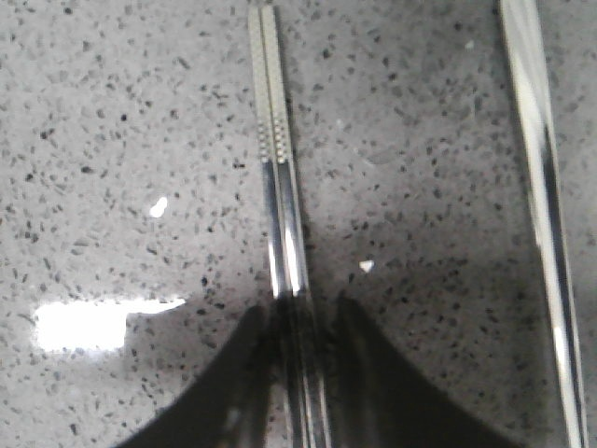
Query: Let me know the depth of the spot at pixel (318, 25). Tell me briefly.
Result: About 122 millimeters.
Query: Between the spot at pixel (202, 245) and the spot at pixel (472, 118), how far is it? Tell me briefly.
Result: Estimated: 80 millimeters.
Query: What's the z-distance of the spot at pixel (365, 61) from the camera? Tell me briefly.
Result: 122 millimeters, roughly.
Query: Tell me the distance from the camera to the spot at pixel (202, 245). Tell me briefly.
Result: 125 millimeters from the camera.
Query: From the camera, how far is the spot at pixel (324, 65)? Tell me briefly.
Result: Looks like 122 millimeters.
